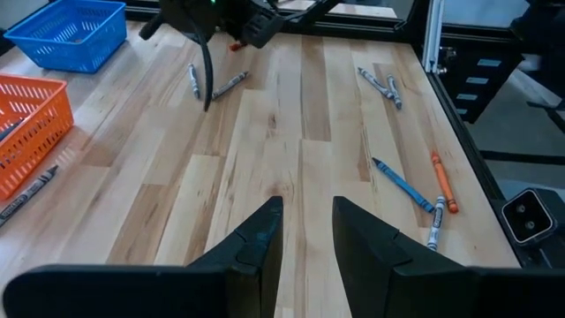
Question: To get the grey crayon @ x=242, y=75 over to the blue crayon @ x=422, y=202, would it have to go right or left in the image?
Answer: right

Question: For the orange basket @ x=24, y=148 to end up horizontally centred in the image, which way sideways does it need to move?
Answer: right

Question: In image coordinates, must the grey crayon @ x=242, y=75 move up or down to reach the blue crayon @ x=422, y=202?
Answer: down

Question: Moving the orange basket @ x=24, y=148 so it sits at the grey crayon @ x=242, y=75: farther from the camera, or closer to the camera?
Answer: farther

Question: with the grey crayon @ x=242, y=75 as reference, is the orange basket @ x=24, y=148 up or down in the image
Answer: down

